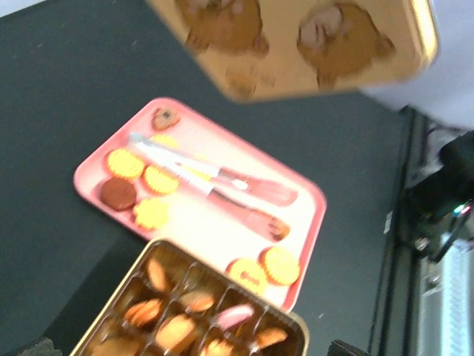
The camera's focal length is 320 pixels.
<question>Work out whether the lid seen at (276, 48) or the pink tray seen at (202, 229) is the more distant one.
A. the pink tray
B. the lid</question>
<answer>A</answer>
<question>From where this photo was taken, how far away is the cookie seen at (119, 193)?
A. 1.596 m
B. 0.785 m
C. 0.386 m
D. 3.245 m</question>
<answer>C</answer>
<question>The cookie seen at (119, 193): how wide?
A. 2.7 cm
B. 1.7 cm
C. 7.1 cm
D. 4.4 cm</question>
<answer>D</answer>
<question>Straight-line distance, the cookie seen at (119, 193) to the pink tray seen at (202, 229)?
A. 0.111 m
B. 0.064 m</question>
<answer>A</answer>
